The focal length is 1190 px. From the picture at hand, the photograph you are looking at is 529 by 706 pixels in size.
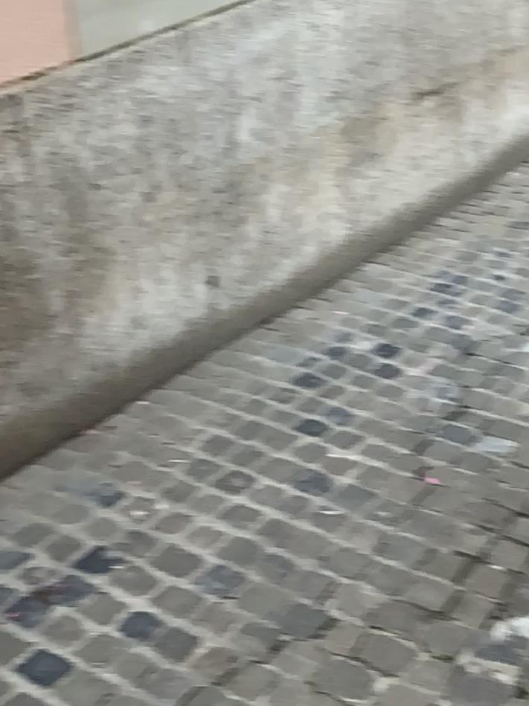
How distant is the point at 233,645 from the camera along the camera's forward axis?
2.47 meters

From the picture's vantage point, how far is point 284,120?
359 cm

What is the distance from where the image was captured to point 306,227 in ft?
12.5

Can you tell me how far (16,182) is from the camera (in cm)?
280

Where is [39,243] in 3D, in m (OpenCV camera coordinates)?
(-0.54, -0.26, 2.89)

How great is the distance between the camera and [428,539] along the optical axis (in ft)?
9.19

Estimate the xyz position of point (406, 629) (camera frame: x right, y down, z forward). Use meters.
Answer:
(0.30, 0.56, 2.51)

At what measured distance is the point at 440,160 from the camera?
4.44 meters

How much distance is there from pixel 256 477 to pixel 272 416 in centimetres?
32

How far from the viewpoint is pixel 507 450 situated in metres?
3.16

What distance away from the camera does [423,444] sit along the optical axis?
3194 millimetres

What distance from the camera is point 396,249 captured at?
4321 mm

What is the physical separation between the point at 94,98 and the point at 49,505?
99 cm

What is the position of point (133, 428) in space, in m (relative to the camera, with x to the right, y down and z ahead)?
(-0.35, 0.20, 3.27)
